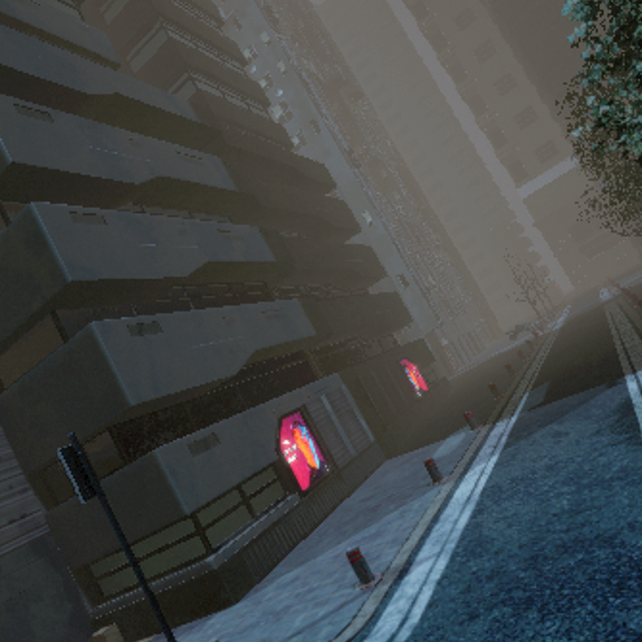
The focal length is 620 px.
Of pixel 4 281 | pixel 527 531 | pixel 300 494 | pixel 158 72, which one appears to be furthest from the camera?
pixel 158 72

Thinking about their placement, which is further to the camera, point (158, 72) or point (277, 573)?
point (158, 72)

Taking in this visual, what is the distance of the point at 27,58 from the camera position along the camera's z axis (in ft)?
51.4

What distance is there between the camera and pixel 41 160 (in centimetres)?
1394

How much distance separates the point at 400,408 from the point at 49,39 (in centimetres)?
1891

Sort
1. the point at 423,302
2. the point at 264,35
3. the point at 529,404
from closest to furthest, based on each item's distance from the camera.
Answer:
the point at 529,404 → the point at 423,302 → the point at 264,35

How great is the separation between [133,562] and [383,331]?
24305 millimetres

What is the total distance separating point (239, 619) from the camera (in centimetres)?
1053

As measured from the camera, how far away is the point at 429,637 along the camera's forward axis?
652 centimetres

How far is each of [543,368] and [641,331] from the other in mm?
4510

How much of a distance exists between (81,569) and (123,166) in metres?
10.7

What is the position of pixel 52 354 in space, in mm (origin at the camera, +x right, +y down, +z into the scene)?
(-5991, 763, 13083)

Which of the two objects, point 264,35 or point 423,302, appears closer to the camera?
point 423,302

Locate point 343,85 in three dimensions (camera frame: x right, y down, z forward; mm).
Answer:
(2084, -26751, 73686)

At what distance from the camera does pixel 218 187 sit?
21.4 meters

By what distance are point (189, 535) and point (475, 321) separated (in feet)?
208

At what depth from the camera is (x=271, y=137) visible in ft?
114

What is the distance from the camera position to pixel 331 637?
7.67 meters

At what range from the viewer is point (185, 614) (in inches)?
479

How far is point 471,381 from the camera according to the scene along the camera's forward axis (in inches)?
1411

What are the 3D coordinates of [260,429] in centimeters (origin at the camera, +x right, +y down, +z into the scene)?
(-163, 287, 1580)

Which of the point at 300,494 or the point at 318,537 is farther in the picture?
the point at 300,494

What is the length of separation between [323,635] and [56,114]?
45.4ft
